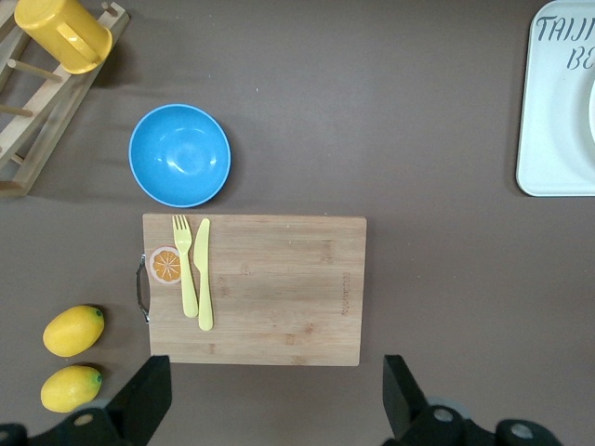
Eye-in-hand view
vertical aim offset for the mug near [60, 25], gripper frame (mm; count up as positive): 264
forward fingertip travel left to the mug near [60, 25] (mm): 255
the cutting board near [285, 276] z-depth (mm): 541
the orange near [164, 262] offset from gripper (L/R) (mm; use signs: + is left): 192
tool tip to the orange near [164, 262] along axis (mm): 368
the mug near [60, 25] side relative to gripper (left/right): left
